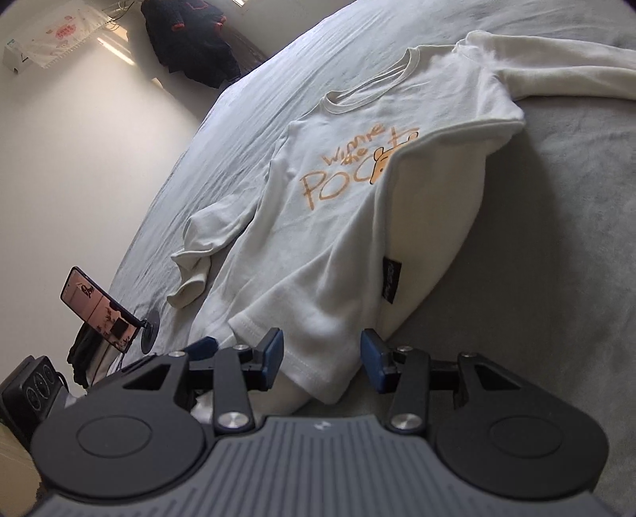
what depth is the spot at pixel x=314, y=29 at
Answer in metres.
Its depth is about 1.031 m.
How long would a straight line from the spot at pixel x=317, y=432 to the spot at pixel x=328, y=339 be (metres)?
Looks like 0.091 m.
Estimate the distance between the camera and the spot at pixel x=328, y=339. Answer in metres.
Maybe 0.145 m.
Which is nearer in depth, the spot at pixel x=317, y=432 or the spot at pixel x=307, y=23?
The spot at pixel x=317, y=432 is closest.
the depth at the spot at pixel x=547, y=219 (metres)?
Around 0.124 m.
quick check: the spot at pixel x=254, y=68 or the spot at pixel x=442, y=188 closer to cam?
The spot at pixel x=442, y=188 is closest.
